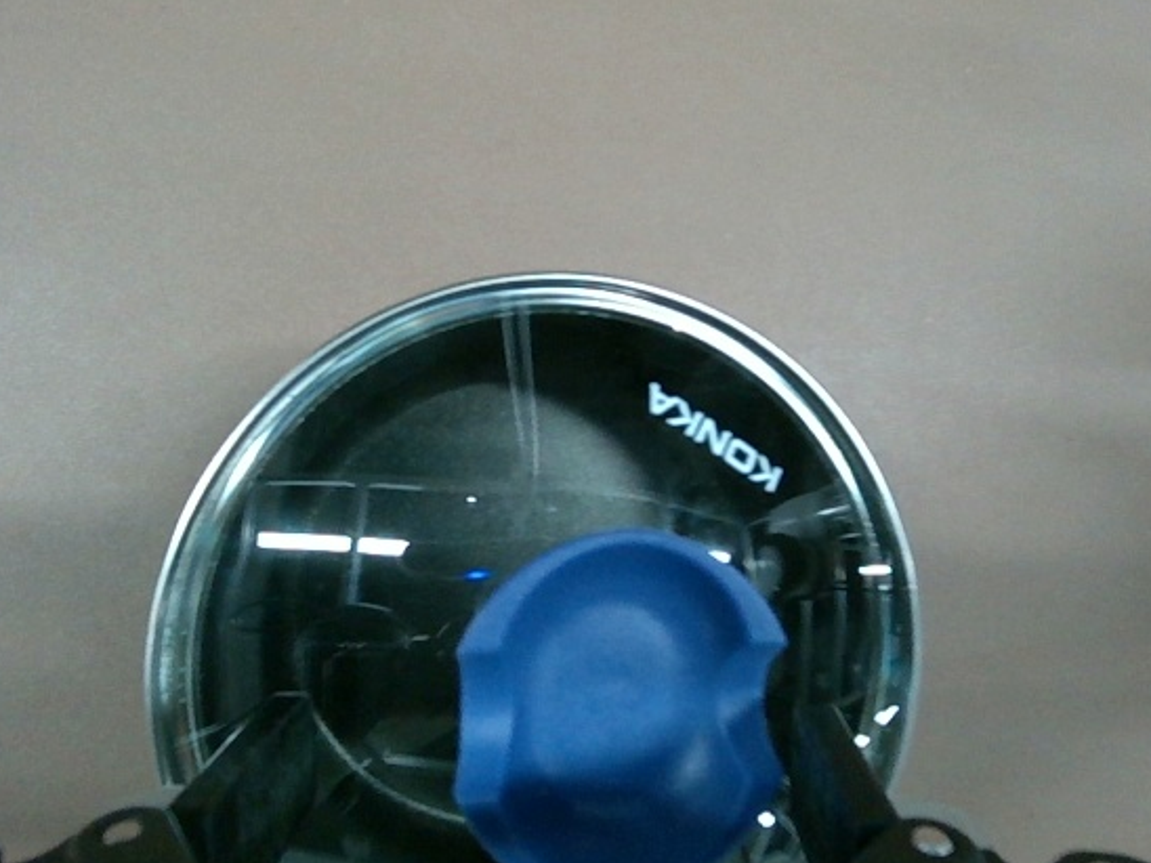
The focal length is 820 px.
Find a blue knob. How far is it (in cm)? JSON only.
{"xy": [620, 763], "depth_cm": 13.4}
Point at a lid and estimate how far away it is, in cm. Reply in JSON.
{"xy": [498, 421], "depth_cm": 19.9}
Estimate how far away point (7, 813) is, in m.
0.23
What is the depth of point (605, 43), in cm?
27.6
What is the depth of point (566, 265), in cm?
27.0
